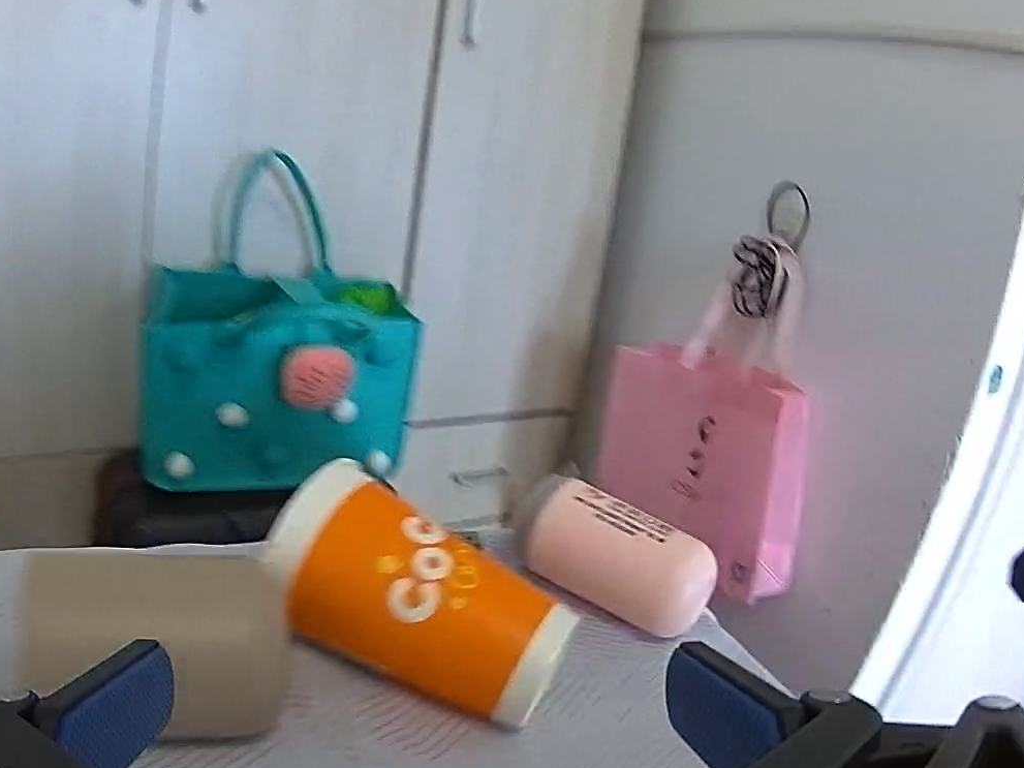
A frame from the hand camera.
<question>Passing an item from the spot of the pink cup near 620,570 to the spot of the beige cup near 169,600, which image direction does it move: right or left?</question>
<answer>Left.</answer>
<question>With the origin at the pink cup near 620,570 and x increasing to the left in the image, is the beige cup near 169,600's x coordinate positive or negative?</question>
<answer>Positive.</answer>
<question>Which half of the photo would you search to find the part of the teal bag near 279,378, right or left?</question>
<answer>Left.</answer>
